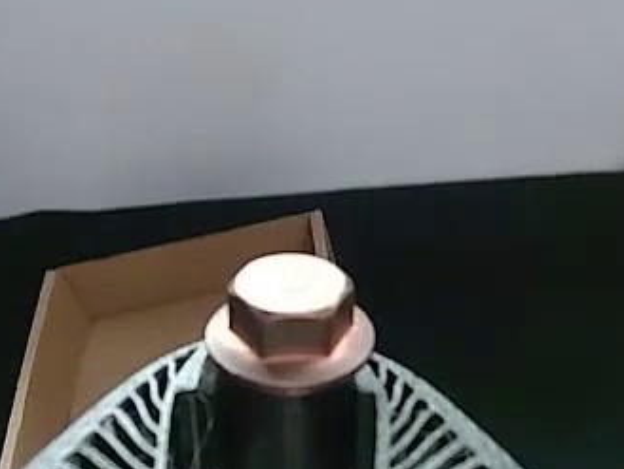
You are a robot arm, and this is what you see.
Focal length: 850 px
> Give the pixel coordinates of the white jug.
white jug not found
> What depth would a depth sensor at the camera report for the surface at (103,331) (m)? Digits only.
0.482
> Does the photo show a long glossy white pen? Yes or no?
no
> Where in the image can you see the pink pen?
can't see any pink pen
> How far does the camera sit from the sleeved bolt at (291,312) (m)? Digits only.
0.117
